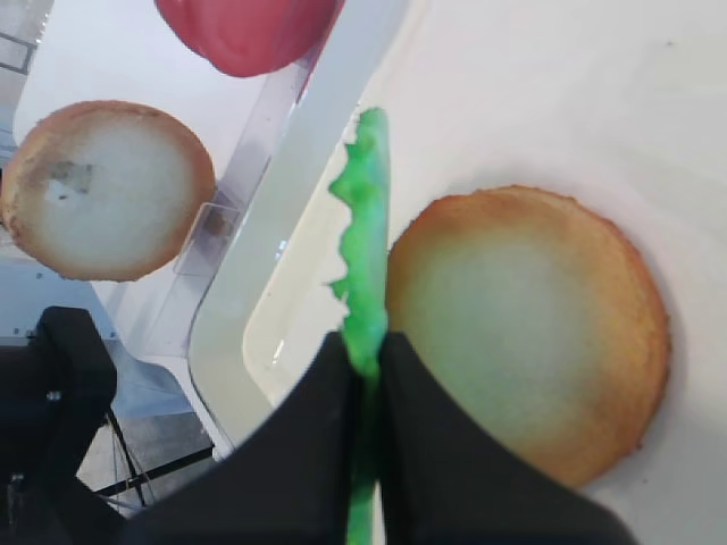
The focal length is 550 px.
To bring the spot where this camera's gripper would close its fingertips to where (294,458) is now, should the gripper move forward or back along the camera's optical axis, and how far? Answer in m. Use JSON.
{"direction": "back", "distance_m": 0.051}

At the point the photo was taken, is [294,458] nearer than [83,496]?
Yes

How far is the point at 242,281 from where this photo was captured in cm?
26.3

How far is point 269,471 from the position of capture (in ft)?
0.220

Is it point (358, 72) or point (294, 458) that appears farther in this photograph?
point (358, 72)

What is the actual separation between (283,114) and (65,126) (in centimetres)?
9.6

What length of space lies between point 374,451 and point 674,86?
5.27 inches

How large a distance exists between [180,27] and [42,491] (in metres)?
0.335

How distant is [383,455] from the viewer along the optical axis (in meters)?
0.105

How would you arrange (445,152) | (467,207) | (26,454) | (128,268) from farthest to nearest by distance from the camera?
1. (26,454)
2. (128,268)
3. (445,152)
4. (467,207)

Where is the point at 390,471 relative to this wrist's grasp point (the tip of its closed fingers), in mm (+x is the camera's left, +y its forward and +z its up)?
(-4, -30, -11)

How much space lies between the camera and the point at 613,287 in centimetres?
15.2

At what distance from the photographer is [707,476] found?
0.471 feet

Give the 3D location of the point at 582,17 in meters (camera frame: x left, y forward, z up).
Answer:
(-0.070, 0.183, 0.078)

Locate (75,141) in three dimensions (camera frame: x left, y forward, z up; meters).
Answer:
(0.127, 0.244, 0.050)

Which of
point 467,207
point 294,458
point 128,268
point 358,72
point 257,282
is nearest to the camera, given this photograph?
point 294,458

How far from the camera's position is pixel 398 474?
0.077 metres

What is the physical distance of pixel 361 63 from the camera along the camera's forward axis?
239 millimetres

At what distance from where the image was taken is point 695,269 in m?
0.152

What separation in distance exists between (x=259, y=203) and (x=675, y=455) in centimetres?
18.2

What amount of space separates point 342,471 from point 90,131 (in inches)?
8.83

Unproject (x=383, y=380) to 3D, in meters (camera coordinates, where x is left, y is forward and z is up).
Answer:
(-0.003, 0.100, -0.023)

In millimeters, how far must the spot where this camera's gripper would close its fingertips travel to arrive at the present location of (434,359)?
67

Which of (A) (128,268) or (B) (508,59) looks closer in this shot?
(B) (508,59)

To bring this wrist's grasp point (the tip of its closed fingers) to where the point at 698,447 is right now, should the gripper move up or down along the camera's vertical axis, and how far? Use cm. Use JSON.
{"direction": "down", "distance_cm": 2.5}

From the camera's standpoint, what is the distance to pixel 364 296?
0.357 feet

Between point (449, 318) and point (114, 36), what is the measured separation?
15.55 inches
